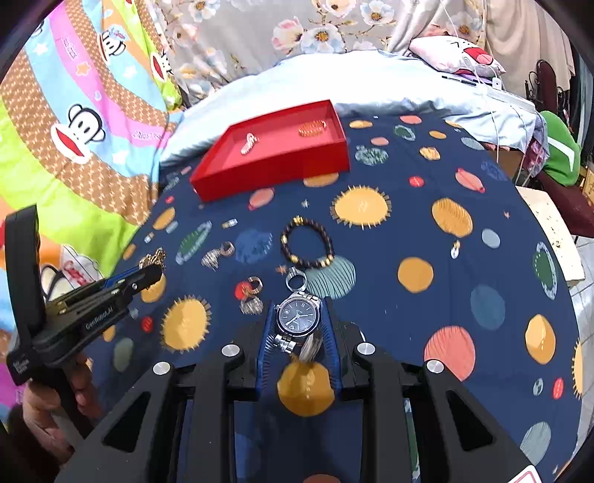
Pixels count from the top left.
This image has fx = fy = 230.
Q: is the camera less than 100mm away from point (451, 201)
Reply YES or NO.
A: NO.
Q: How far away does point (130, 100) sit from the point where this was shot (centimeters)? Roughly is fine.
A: 55cm.
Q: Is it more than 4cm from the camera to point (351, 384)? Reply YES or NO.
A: YES.
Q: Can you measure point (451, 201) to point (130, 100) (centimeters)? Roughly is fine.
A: 101cm.
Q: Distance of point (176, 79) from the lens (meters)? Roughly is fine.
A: 0.80m.
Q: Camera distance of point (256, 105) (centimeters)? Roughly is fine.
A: 55cm.
